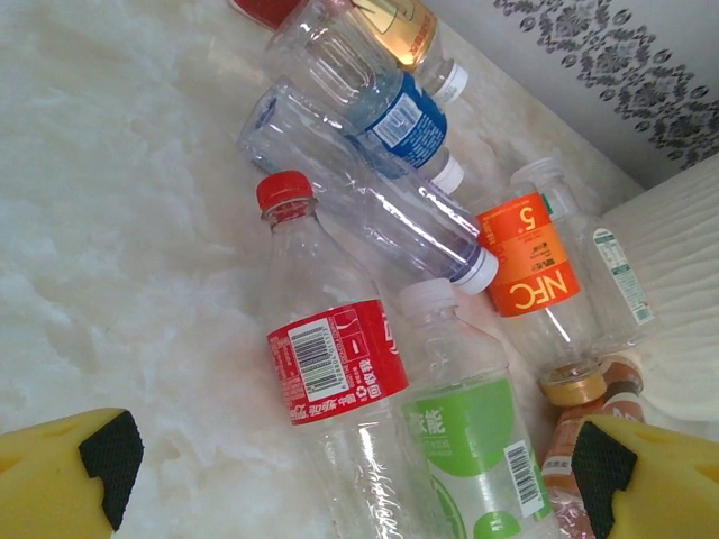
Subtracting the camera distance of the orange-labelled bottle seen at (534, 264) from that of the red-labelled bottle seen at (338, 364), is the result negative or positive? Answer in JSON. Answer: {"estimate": "negative"}
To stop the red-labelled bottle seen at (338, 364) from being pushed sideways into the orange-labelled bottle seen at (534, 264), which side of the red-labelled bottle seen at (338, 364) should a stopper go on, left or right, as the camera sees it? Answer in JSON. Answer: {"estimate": "right"}
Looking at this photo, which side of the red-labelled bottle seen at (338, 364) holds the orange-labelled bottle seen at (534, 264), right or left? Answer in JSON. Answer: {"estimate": "right"}
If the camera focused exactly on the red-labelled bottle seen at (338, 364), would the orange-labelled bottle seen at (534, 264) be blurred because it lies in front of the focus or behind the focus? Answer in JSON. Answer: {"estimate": "behind the focus"}
